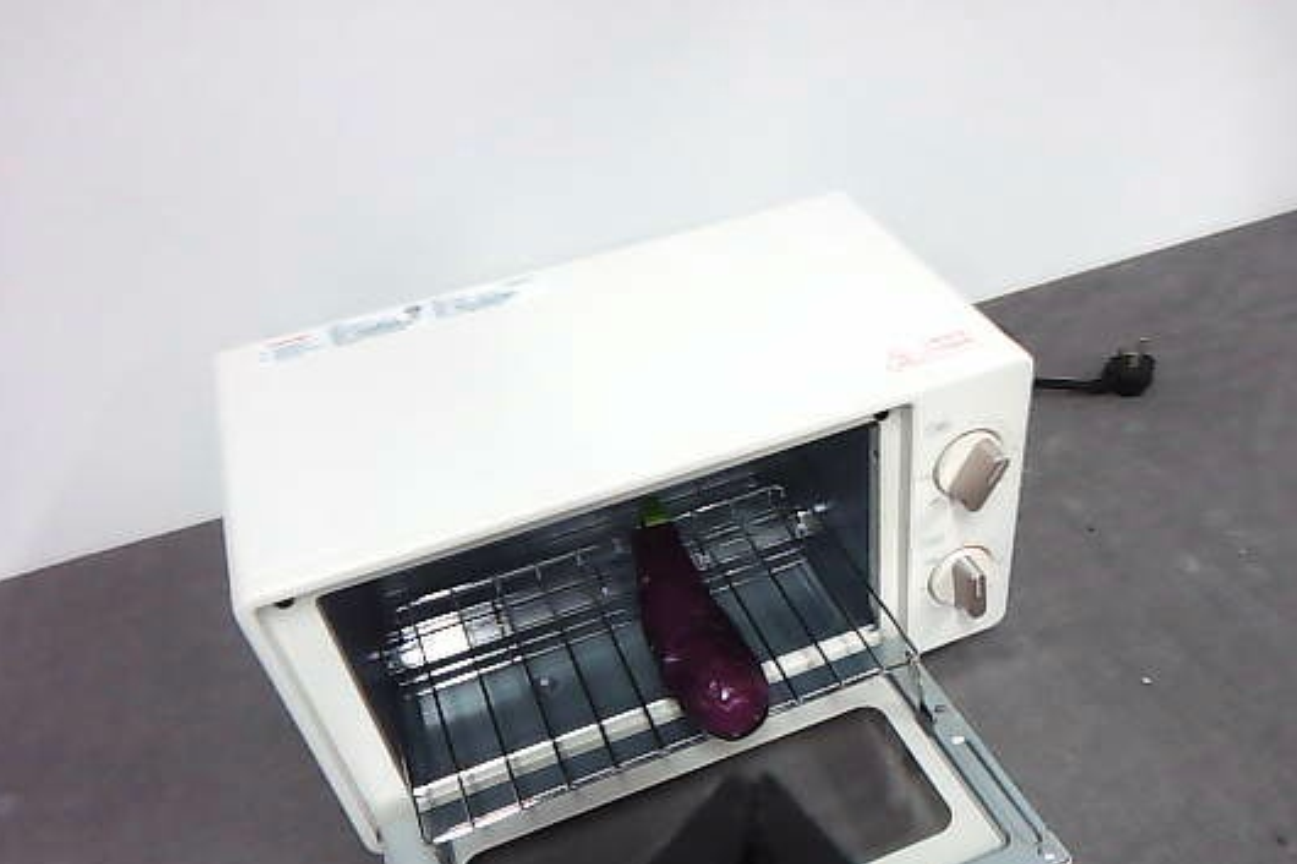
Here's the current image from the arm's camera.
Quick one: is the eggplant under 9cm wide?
Yes.
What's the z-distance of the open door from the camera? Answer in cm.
50.5cm.
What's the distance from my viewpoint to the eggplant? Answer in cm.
51.7cm.
